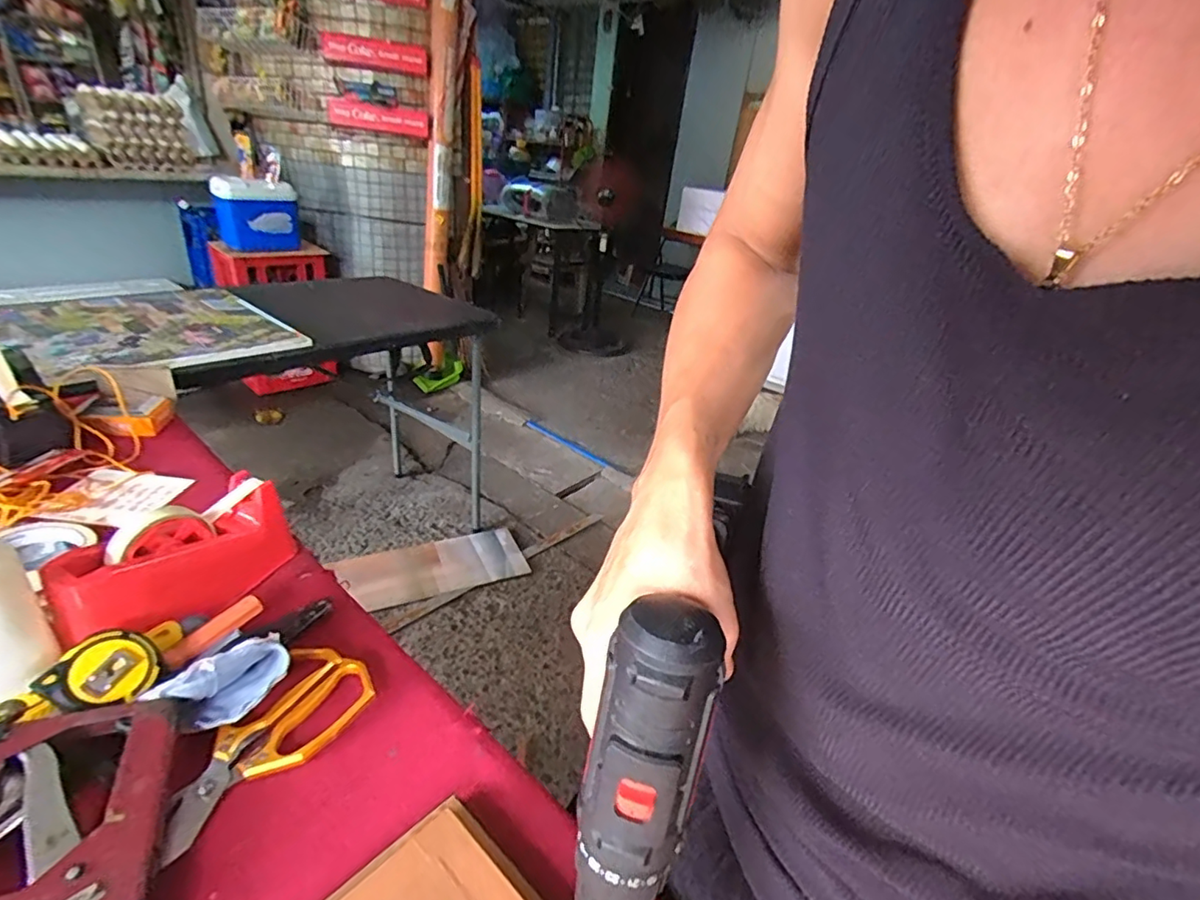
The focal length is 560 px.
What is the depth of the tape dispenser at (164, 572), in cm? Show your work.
Opposite edges: (53, 625), (285, 516)
Physical size ≈ 25.0 cm
Size in the image = √((285 − 53)² + (625 − 516)²) = 256 px
Depth = focal length × physical size / size in the image = 560 × 25.0 / 256 = 54.7 cm
